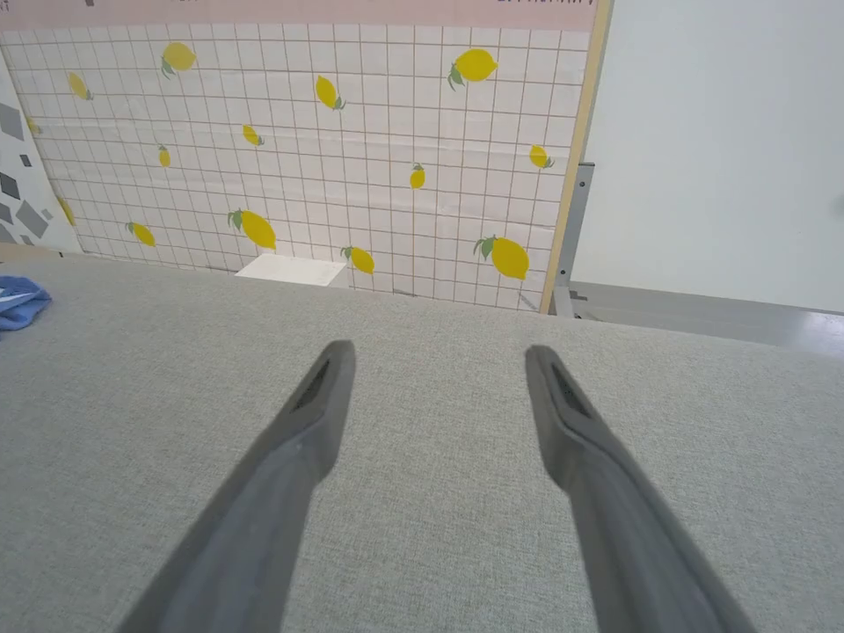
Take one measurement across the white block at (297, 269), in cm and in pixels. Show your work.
Real size ≈ 23.1 cm
Opposite edges: (250, 264), (348, 276)
Size in the image = √((348 - 250)² + (276 - 264)²) = 99 px
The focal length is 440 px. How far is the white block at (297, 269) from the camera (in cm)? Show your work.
Depth = focal length · real size / size in the image = 440 · 23.1 / 99 = 102.7 cm
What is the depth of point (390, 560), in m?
0.218
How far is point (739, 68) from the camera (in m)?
0.809
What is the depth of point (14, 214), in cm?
116.0
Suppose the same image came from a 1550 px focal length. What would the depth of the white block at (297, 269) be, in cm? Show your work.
Depth = focal length · real size / size in the image = 1550 · 23.1 / 99 = 361.7 cm
